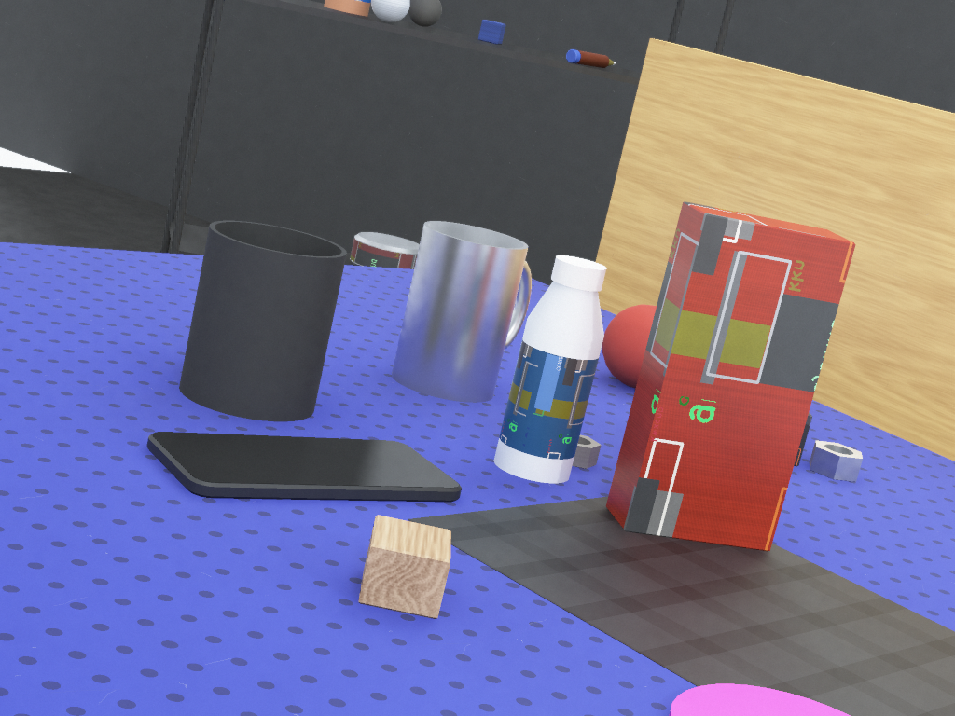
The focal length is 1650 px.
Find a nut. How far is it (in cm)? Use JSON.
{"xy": [836, 461], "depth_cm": 111.1}
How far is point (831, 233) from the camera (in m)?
0.904
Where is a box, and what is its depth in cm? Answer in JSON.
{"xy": [727, 377], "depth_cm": 89.1}
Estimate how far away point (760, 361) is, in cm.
89.2
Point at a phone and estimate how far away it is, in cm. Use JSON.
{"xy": [300, 468], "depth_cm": 86.0}
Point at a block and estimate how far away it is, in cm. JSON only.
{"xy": [406, 567], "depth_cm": 71.9}
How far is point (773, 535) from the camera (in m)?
0.924
